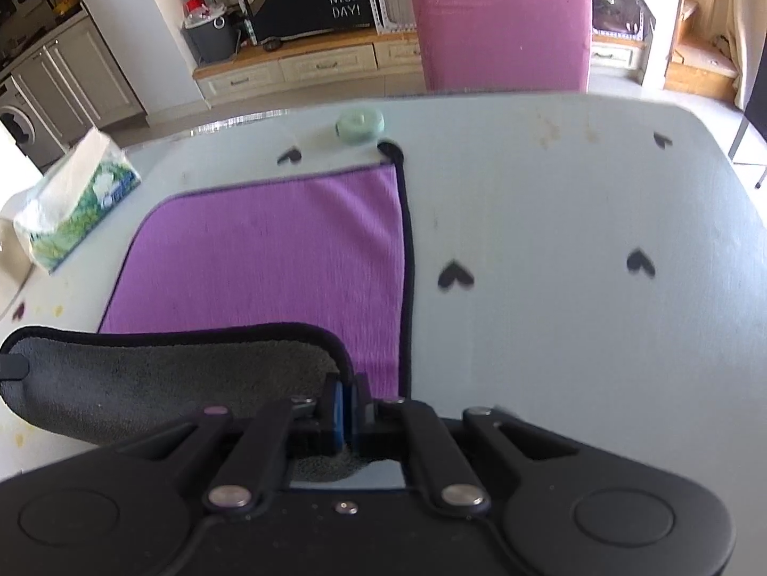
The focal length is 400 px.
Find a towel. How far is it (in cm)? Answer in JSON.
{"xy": [283, 255], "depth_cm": 32.9}
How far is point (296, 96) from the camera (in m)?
1.86
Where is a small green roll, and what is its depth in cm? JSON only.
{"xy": [360, 126], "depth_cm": 39.4}
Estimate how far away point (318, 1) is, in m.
1.54
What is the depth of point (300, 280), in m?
0.31
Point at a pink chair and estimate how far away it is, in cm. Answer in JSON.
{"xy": [500, 15], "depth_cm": 122.3}
